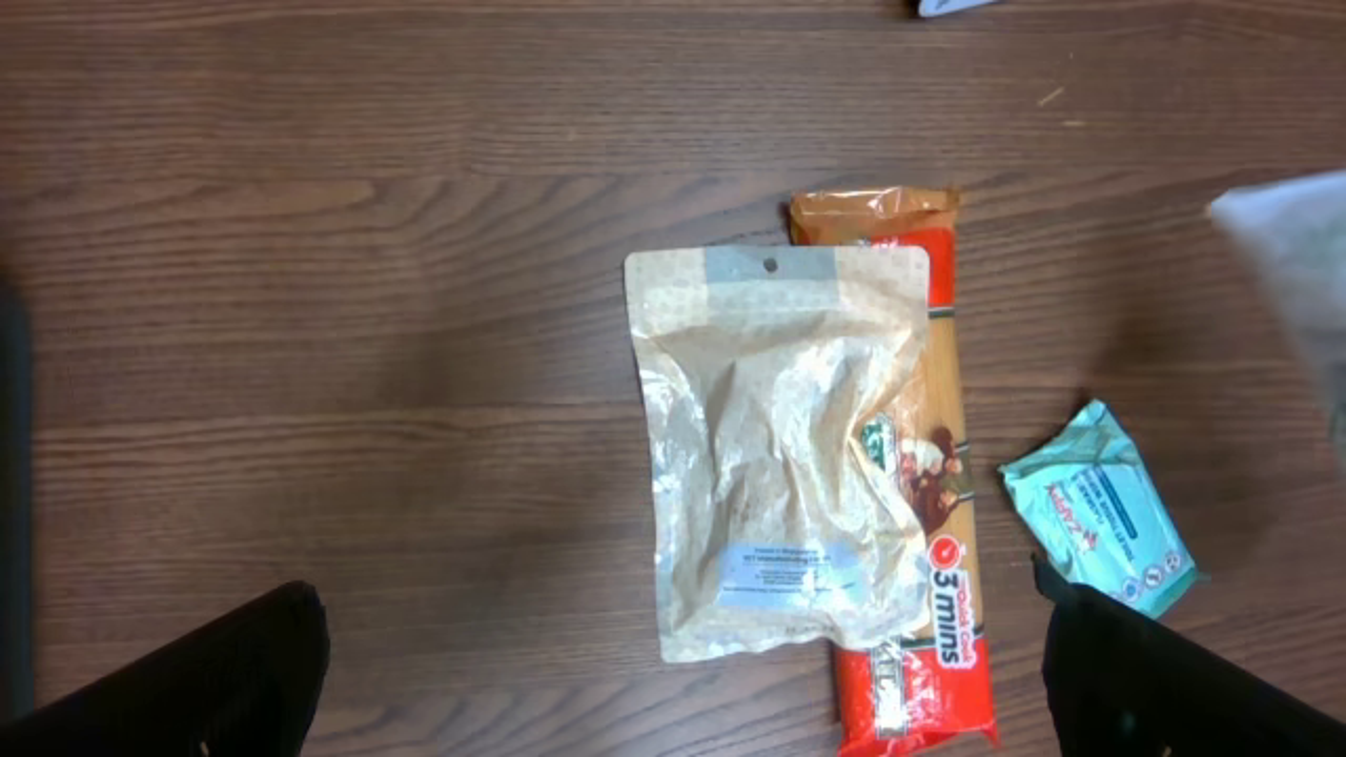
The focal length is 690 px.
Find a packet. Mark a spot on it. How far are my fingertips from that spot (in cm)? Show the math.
Where the fingertips would meet: pixel (670, 623), depth ≈ 9.5 cm
Packet: pixel (779, 333), depth ≈ 35.4 cm
Ahead = object depth - fingertip depth = 35.4 - 9.5 = 25.9 cm
Right of the fingertips ≈ 5.4 cm
Down from the fingertips ≈ -5.9 cm
Total distance = √(ahead² + right² + down²) = √(25.9² + 5.4² + (-5.9)²) = 27.1 cm
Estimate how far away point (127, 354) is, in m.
0.351
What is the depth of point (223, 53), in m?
0.351
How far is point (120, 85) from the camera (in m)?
0.346
